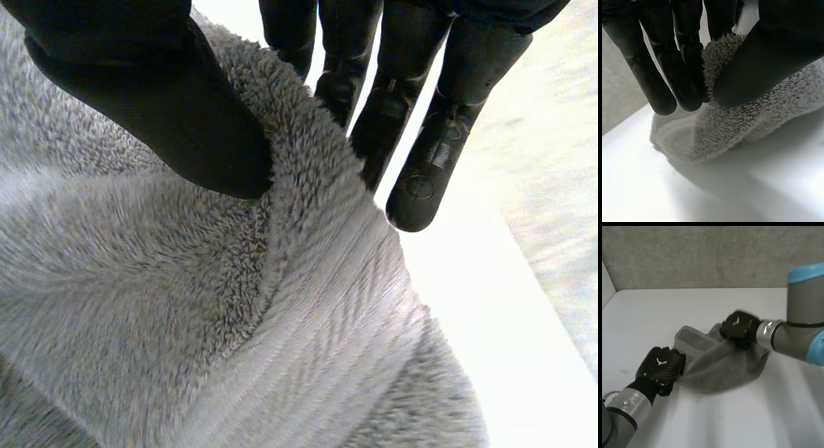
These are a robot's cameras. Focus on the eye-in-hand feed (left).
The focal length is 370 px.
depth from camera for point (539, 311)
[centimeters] 48 centimeters, roughly.
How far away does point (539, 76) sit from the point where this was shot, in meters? The camera is 0.58 meters from point (539, 76).
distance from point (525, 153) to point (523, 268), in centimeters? Around 18 centimeters.
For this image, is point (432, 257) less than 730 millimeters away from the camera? Yes.
